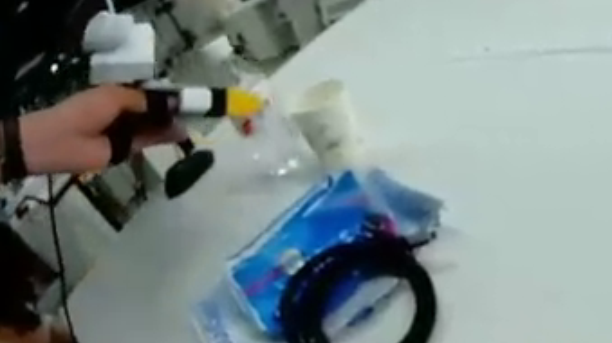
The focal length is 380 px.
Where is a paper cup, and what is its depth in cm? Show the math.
Pixel: (322, 114)
Opposite edges: (306, 139), (354, 115)
Span in the image = sqrt((354 - 306)^2 + (139 - 115)^2) = 54 px
True span ≈ 5.4 cm
Distance = focal length * true span / span in the image = 380 * 5.4 / 54 = 38.0 cm
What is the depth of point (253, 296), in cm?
27.8
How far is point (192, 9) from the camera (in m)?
4.248
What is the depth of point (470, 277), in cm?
24.5
